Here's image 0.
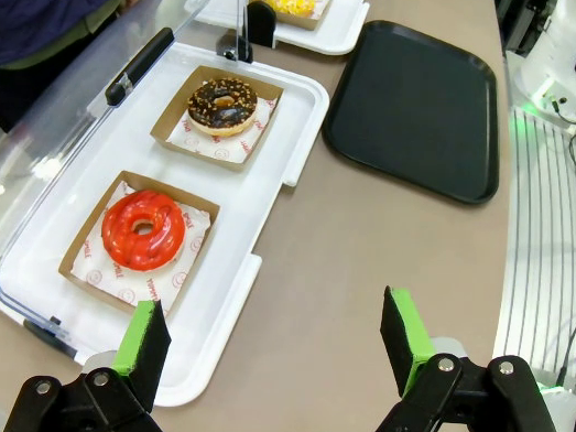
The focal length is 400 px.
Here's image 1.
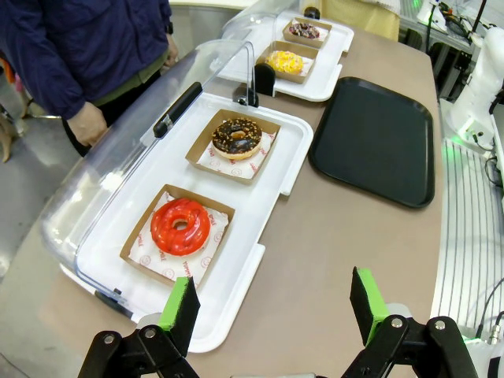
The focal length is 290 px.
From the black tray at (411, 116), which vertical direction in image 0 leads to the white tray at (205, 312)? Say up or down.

down

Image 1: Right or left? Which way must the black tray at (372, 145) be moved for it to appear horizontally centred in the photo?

left

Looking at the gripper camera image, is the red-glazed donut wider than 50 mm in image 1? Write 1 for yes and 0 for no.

1

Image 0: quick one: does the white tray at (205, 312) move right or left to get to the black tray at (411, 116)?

right

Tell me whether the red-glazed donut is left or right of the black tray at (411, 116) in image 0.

left

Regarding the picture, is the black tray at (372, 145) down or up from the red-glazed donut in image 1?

up

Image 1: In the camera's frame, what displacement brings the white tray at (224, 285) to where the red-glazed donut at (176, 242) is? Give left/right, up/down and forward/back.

left by 71 mm / up by 62 mm / forward by 3 mm

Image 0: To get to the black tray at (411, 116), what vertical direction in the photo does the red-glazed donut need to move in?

up

